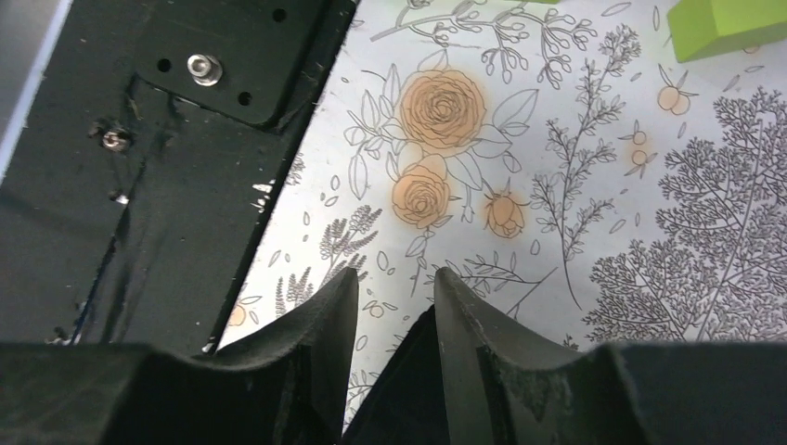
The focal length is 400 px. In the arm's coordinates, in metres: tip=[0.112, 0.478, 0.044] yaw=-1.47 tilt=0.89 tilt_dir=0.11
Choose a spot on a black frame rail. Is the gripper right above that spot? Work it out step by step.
Black frame rail: at (140, 139)
Where the gripper would land: (397, 267)
Error right in the picture ≈ -0.119 m
Error up in the picture ≈ 0.061 m
Picture right, in the arm's axes = (cos(yaw), sin(yaw)) = (cos(-1.47), sin(-1.47)) = (0.101, -0.995)
Picture up, in the arm's axes = (-sin(yaw), cos(yaw)) = (0.995, 0.101)
Move = error right × picture right + error up × picture up = -0.119 × (0.101, -0.995) + 0.061 × (0.995, 0.101) = (0.049, 0.125) m
New position = tip + move = (0.112, 0.478) + (0.049, 0.125) = (0.161, 0.603) m
Distance to move = √(0.049² + 0.125²) = 0.134 m
Lined up (within 0.02 m)? 0.134 ≥ 0.02, so no
